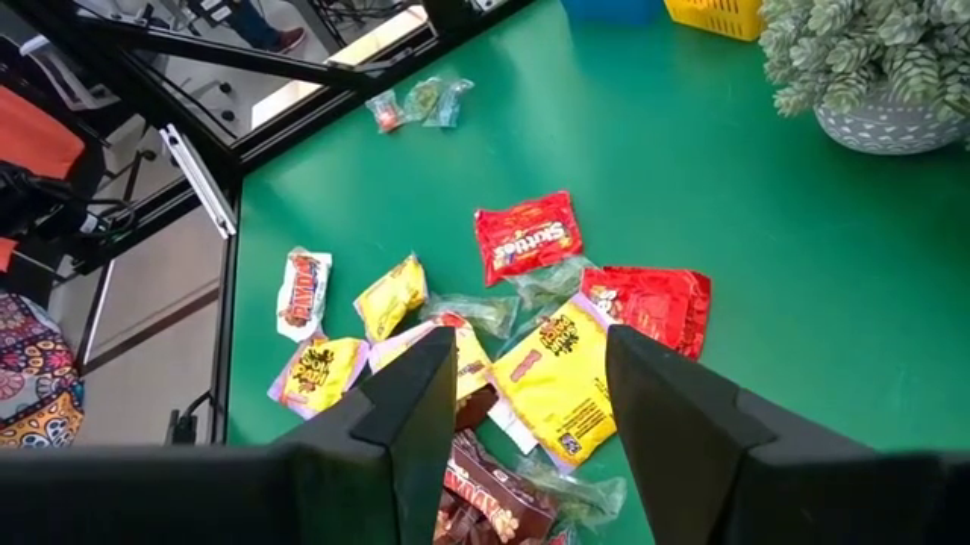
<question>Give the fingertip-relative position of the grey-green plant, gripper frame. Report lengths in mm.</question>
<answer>Right 198mm, then up 68mm, then forward 193mm.</answer>
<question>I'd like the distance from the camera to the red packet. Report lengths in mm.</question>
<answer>Roughly 393mm.</answer>
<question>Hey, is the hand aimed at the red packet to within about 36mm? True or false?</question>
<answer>False.</answer>
